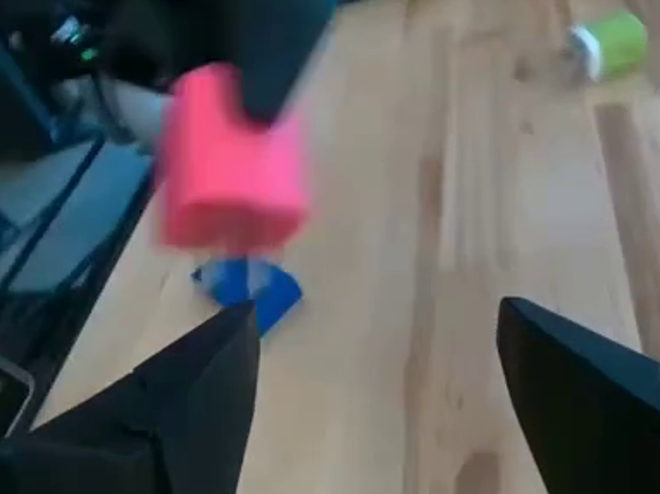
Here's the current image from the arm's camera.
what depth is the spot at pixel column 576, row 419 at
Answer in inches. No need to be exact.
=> It's 3 in away.
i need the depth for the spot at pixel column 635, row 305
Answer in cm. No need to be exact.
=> It's about 24 cm away.
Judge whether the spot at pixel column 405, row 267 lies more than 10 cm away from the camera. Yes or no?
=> Yes.
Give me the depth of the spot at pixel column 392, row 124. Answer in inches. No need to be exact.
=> Close to 15 in.
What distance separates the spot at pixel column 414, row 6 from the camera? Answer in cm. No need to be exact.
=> 48 cm, roughly.
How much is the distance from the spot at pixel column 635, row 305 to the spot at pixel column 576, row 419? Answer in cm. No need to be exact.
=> Around 19 cm, point to point.
